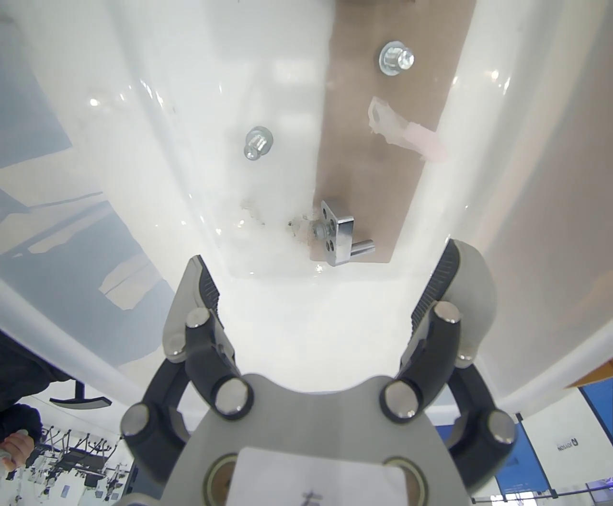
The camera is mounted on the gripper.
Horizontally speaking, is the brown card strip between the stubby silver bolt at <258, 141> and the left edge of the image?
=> No
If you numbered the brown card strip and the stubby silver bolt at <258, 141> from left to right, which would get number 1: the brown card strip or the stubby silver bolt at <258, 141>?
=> The stubby silver bolt
